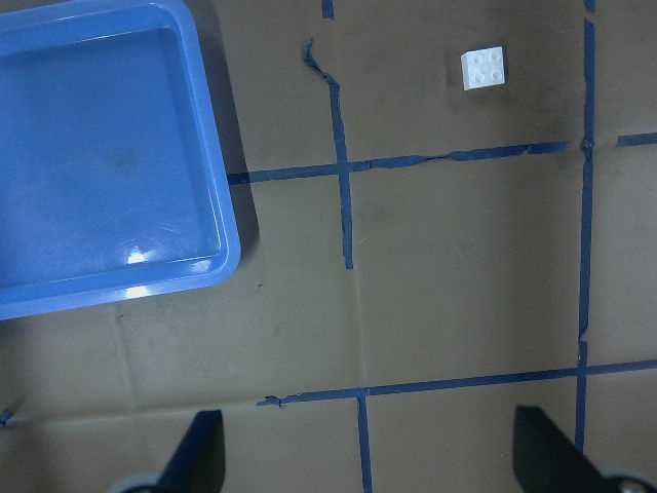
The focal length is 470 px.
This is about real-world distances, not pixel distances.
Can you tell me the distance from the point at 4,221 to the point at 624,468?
71.7cm

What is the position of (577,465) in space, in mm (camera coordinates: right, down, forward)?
(57, 52, 111)

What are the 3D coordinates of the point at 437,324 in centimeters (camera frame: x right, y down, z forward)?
(10.8, 8.5, 49.6)

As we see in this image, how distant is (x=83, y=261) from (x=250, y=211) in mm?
177

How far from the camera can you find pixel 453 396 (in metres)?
0.515

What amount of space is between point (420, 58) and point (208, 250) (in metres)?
0.274

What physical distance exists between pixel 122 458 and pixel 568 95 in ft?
1.968

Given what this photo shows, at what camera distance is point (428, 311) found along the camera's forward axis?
0.493 meters

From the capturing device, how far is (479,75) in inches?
16.71

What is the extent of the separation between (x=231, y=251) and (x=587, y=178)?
353mm

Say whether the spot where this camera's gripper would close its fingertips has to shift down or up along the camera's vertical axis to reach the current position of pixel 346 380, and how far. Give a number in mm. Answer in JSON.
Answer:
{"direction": "down", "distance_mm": 87}

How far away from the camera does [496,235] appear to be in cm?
47.7

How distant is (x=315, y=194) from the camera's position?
0.466m

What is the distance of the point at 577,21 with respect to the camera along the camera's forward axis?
43.4 centimetres

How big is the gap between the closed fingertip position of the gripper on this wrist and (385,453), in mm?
411

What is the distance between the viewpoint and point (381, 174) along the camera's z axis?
462 mm

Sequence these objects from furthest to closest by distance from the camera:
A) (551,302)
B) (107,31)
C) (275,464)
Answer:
1. (275,464)
2. (551,302)
3. (107,31)

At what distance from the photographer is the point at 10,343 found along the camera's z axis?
1.626 feet

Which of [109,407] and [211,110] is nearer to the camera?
[211,110]

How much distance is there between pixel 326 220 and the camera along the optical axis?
0.471 meters

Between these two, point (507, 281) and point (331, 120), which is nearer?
point (331, 120)

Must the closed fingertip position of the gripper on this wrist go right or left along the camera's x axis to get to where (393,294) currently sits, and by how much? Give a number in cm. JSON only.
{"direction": "right", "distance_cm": 5.0}

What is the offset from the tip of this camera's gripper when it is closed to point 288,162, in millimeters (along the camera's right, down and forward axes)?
(-55, -138, 299)

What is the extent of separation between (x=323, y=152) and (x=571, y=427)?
1.331 ft

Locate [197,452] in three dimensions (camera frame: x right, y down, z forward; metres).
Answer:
(-0.034, 0.052, 0.119)

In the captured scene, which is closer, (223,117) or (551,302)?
(223,117)

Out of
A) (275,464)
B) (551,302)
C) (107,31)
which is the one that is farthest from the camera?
(275,464)
